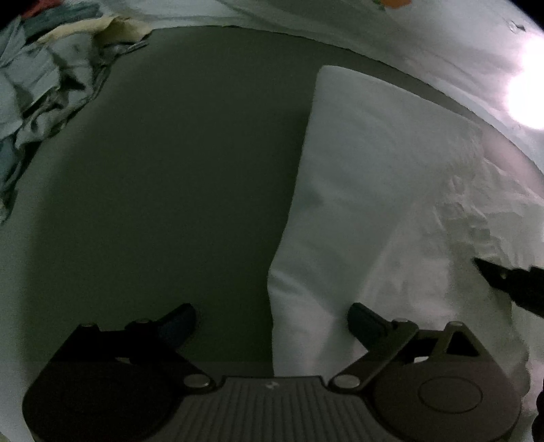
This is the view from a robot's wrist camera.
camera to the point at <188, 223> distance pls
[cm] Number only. 16.6
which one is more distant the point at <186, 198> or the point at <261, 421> point at <186, 198>
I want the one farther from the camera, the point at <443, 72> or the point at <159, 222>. point at <443, 72>
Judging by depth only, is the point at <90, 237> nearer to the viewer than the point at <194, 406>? Nope.
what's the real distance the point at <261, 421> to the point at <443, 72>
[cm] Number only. 56.3
